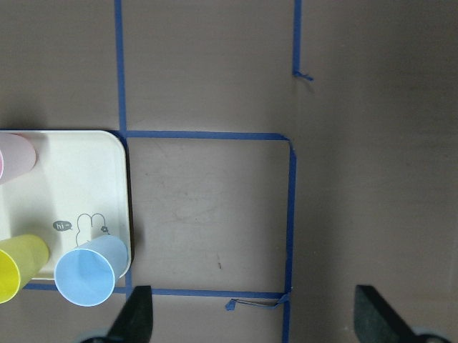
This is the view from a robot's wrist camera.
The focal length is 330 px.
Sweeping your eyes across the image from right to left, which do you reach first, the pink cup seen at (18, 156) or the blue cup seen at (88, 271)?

The blue cup.

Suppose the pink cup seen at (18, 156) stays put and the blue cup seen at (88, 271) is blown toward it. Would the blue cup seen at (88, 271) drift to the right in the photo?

No.

